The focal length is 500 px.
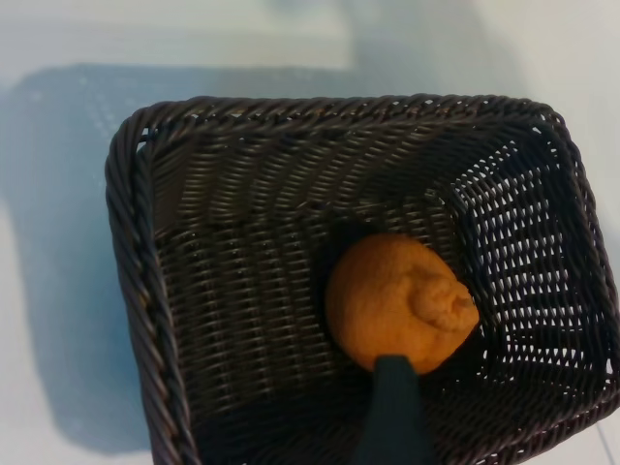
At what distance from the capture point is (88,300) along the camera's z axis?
0.219 m

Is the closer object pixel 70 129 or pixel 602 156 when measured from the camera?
pixel 70 129

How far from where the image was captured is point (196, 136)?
19.5cm

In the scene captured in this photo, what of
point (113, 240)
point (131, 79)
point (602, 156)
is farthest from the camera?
point (602, 156)

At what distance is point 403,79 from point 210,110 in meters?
0.180

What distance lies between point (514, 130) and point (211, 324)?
0.631 ft

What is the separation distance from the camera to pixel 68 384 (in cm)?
21.1

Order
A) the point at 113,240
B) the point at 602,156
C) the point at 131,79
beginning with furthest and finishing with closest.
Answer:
1. the point at 602,156
2. the point at 131,79
3. the point at 113,240

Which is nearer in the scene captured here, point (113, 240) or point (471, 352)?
point (113, 240)

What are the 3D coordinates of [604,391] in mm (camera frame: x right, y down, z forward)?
(146, 86, 256)

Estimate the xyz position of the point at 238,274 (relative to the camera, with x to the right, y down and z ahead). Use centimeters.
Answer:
(-3.7, 2.7, 24.8)

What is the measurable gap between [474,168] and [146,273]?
210 mm

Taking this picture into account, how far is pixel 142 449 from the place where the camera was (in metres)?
0.224

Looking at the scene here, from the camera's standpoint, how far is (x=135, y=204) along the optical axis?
17.8cm

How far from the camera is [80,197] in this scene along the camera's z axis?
0.221 meters

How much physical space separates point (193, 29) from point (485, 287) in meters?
0.222

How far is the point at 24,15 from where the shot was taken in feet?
0.710

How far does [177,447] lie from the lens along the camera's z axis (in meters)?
0.168

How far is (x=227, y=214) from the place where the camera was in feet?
0.814

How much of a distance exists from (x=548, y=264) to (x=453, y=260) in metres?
0.054

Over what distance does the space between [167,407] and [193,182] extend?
0.094 metres

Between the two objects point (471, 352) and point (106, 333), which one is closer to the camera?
point (106, 333)

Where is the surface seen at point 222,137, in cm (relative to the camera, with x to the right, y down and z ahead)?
(-3.7, -3.3, 20.3)
